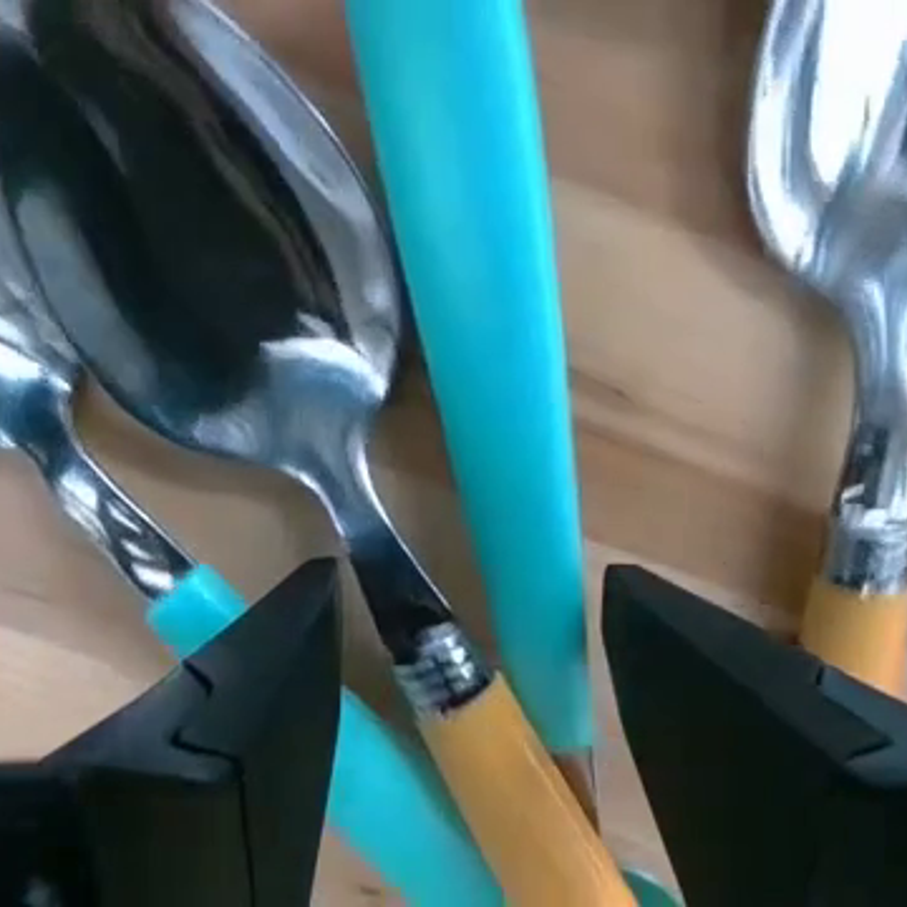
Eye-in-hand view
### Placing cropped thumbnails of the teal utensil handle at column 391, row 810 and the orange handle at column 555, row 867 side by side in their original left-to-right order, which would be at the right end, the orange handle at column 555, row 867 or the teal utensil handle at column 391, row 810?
the orange handle

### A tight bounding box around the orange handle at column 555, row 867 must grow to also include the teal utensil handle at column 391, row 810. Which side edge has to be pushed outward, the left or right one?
left

